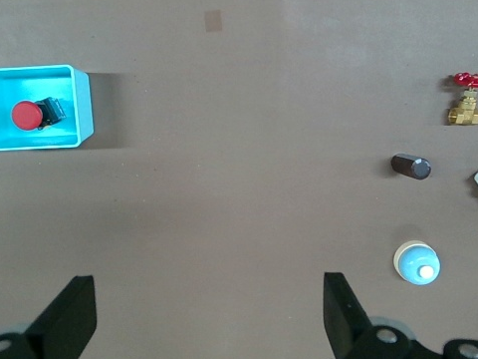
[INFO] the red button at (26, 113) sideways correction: 0.26 m left
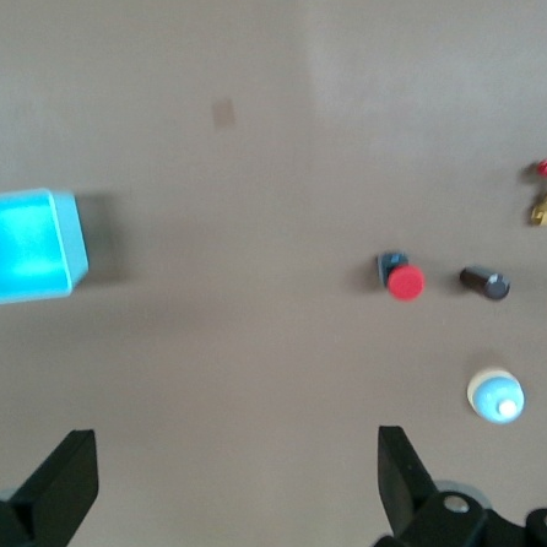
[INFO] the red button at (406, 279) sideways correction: 0.15 m right
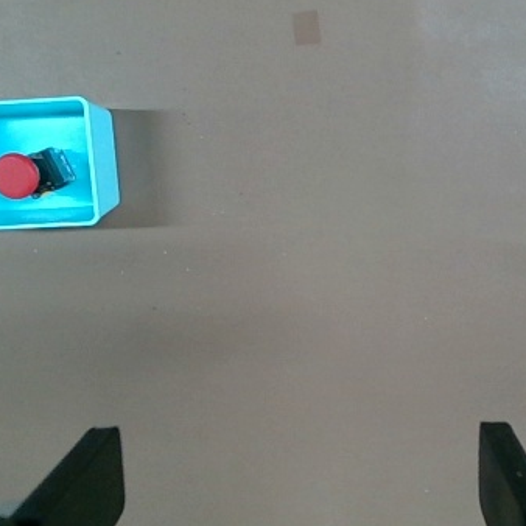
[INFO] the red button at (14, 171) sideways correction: 0.26 m left
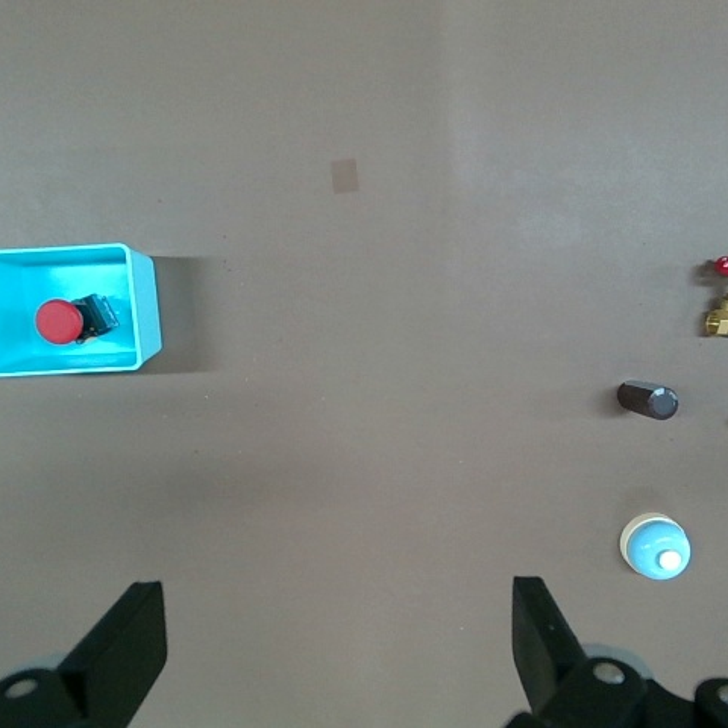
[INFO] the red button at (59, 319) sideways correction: 0.26 m left
